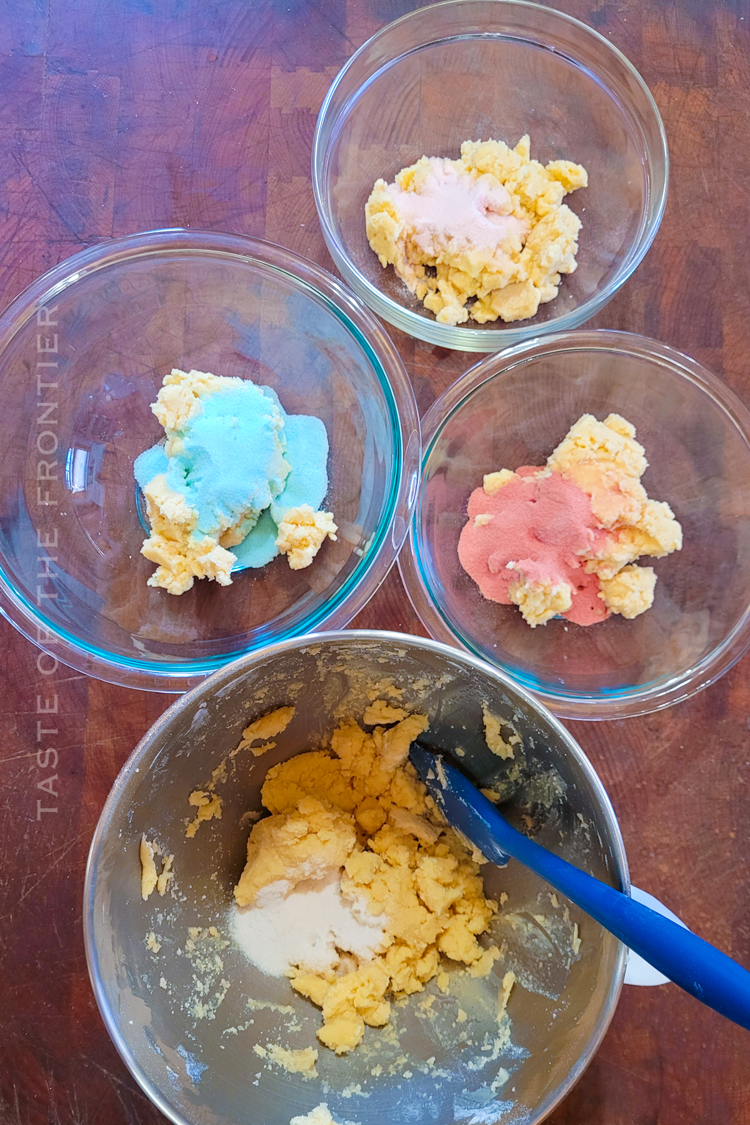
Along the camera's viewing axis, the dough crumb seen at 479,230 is 53.0 cm out.
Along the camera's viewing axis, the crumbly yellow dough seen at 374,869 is 47.0 cm out.
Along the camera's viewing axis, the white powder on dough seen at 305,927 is 46.7 cm out.
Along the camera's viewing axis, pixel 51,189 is 54.9 cm out.
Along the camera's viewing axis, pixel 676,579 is 55.1 cm out.
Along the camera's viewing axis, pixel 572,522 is 51.4 cm out.
